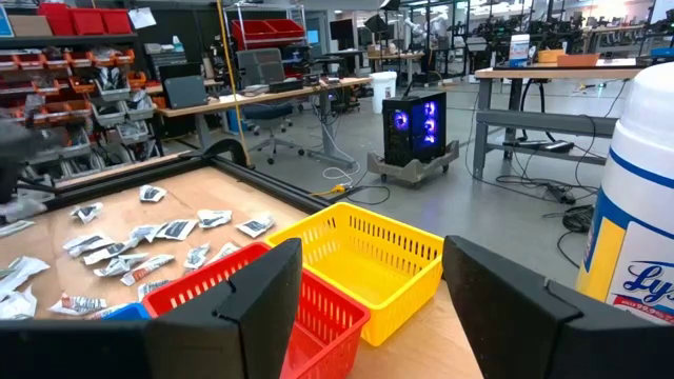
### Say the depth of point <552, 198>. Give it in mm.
Close to 2353 mm.

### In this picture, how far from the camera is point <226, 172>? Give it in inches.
Roughly 27.9 in from the viewpoint.

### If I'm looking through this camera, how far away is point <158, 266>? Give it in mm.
Approximately 406 mm.

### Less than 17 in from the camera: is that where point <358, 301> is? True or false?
True

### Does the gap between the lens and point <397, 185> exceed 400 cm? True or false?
False

